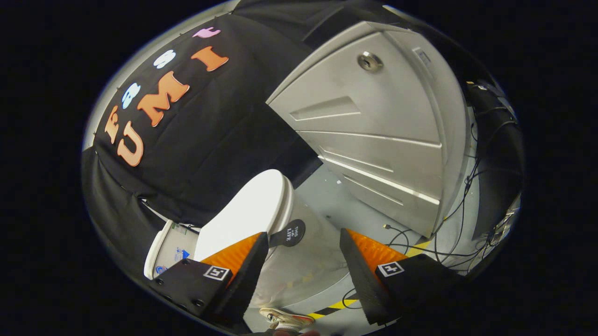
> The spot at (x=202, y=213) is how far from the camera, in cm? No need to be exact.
~104 cm
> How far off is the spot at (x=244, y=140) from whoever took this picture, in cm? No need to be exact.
~89 cm
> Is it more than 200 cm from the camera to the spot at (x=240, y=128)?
No
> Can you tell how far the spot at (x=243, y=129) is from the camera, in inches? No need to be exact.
~33 in
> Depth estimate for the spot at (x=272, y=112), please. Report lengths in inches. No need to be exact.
~34 in
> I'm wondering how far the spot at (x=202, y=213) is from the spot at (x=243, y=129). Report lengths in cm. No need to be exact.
~87 cm
